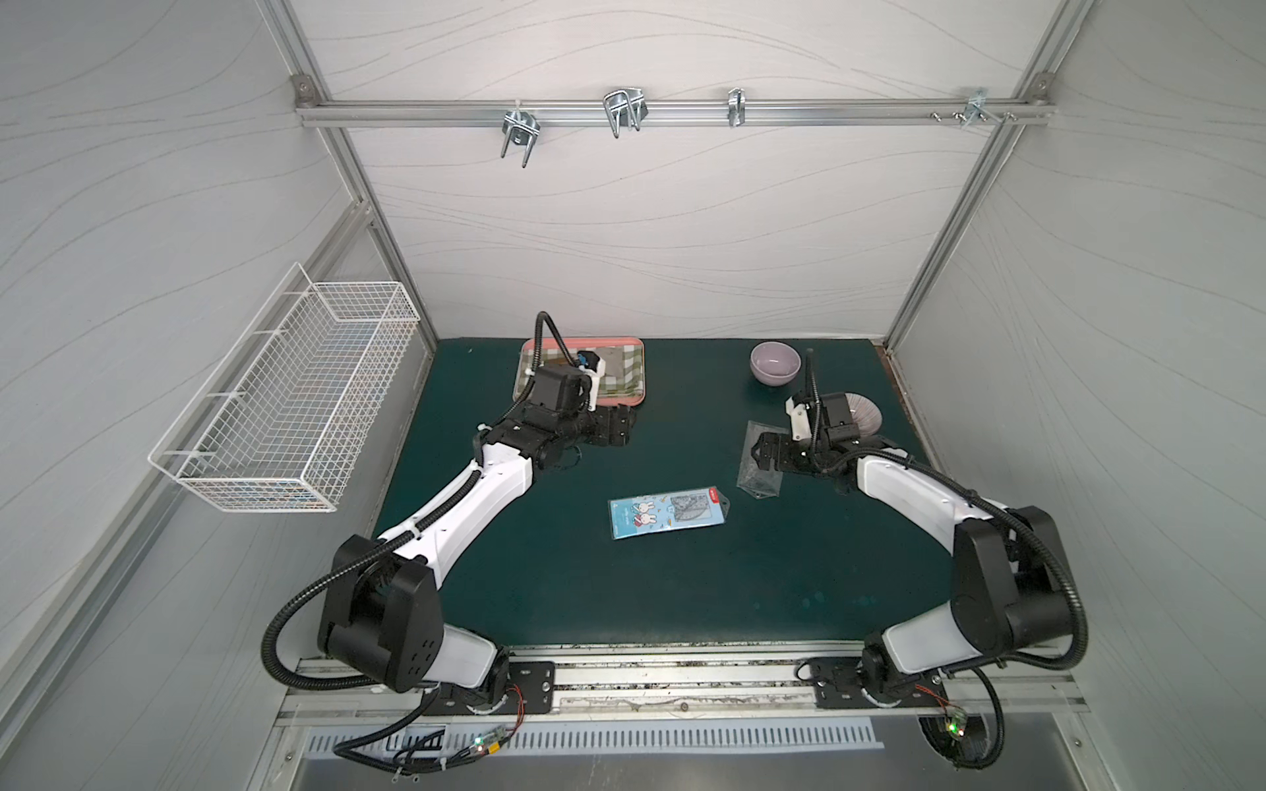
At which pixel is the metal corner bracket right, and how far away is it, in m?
(977, 100), 0.778 m
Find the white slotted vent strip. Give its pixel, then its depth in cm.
(515, 737), 71.3 cm
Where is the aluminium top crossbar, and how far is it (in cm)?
(308, 112), 78.1 cm
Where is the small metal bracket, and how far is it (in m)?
(736, 113), 0.794 m
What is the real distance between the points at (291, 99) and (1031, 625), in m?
1.195
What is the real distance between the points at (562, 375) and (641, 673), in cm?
49.8
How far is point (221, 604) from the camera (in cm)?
62.9
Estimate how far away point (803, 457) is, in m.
0.797
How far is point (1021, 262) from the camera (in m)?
0.858
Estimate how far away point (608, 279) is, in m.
1.127
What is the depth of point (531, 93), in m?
0.815
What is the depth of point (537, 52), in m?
0.777
